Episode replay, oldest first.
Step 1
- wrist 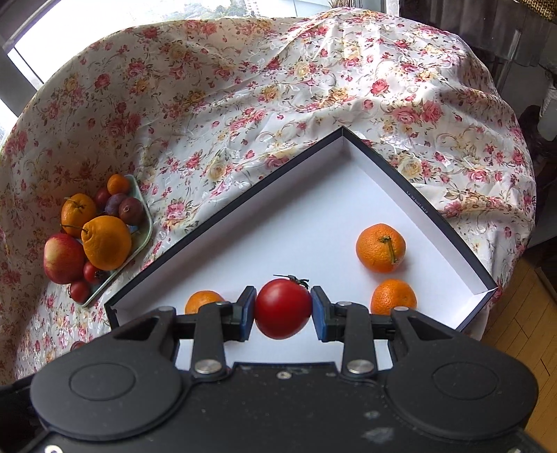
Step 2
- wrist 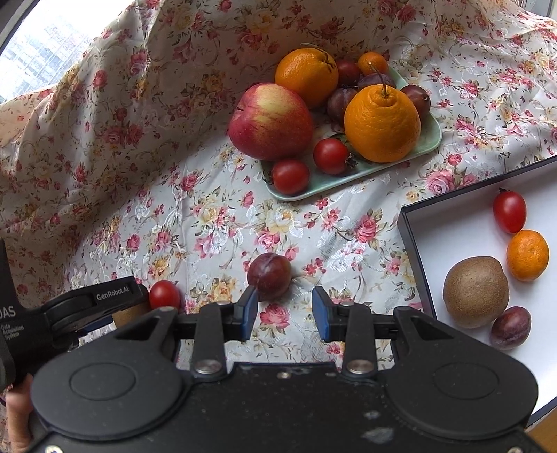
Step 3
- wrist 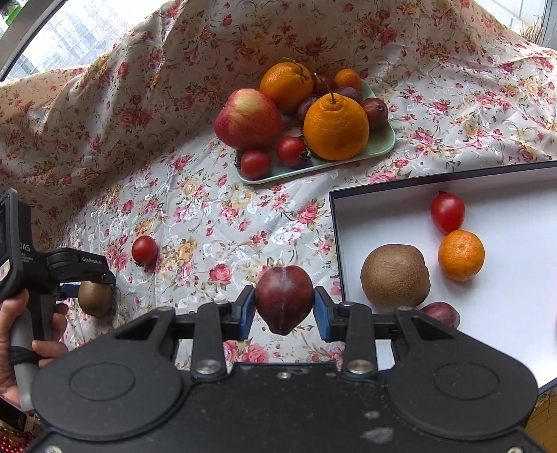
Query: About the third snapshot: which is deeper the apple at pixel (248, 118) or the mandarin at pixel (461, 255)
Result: The apple is more distant.
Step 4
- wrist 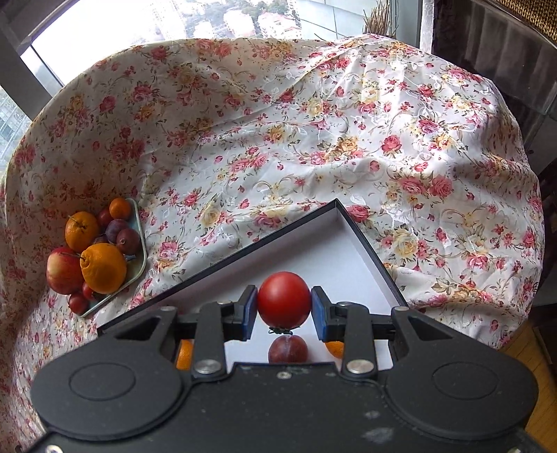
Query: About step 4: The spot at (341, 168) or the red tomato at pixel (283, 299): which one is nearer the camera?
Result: The red tomato at pixel (283, 299) is in front.
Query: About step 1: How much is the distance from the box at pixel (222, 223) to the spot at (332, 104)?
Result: approx 0.214 meters
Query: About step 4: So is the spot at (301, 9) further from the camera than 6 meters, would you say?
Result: No.
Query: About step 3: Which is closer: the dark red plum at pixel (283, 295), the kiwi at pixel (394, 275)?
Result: Should be the dark red plum.
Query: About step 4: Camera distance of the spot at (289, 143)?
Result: Around 0.336 meters.
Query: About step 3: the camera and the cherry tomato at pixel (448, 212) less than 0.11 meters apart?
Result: No.
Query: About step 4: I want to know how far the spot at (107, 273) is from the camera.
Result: The depth is 0.268 meters.
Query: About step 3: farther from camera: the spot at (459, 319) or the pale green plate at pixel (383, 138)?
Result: It's the pale green plate at pixel (383, 138).
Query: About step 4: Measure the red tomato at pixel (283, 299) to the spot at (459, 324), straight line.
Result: It comes to 0.202 meters.
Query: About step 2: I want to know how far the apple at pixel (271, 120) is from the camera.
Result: It's about 0.196 meters away.
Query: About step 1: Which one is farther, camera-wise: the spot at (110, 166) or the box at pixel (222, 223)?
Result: The spot at (110, 166) is deeper.
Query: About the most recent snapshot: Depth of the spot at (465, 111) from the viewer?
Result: 0.234 meters or so.
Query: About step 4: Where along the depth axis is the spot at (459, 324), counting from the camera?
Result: I'd say 0.202 meters.
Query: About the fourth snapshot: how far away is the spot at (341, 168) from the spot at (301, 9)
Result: Close to 3.681 meters.
